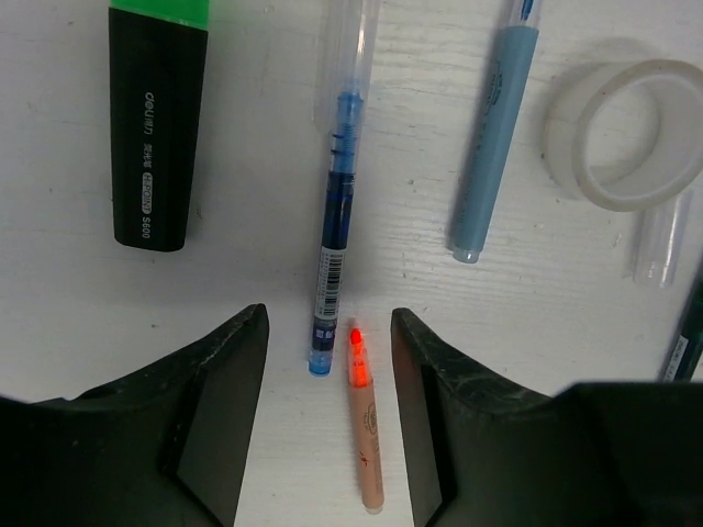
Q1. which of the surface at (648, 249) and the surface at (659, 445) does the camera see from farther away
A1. surface at (648, 249)

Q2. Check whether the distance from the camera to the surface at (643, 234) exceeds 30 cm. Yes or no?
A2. No.

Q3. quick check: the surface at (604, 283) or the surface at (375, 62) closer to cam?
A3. surface at (375, 62)

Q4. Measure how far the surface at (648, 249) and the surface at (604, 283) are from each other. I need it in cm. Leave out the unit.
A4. 2.2

